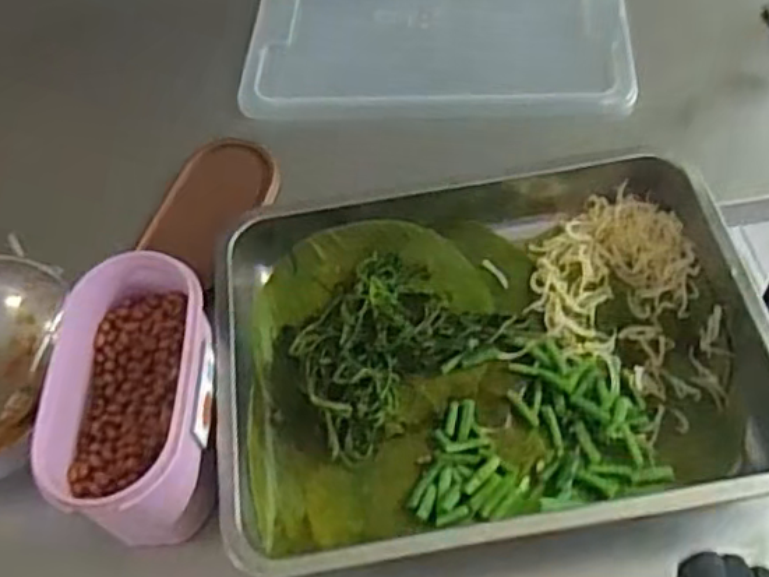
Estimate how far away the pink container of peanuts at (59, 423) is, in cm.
59.2
